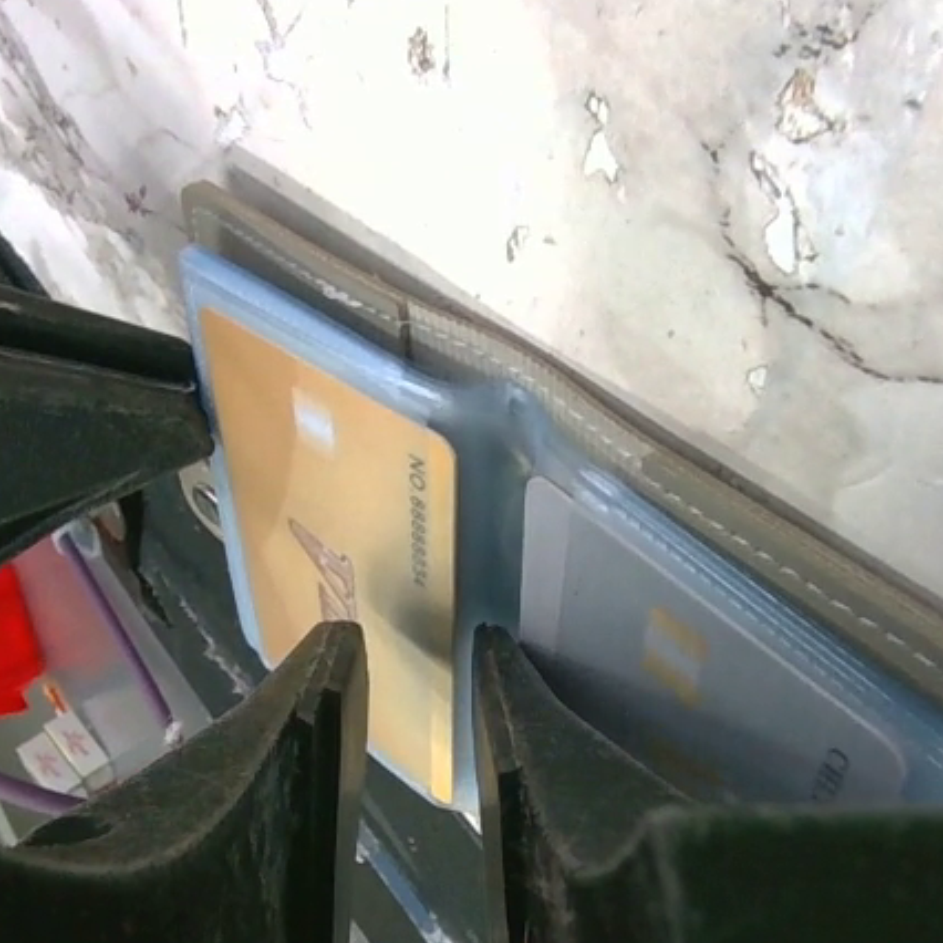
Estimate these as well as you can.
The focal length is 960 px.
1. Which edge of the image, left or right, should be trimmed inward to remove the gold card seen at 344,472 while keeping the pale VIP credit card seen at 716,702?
Left
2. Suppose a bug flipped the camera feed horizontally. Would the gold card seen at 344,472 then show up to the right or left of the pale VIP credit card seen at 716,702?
Right
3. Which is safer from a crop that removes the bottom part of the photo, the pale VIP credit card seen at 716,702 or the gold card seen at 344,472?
The gold card
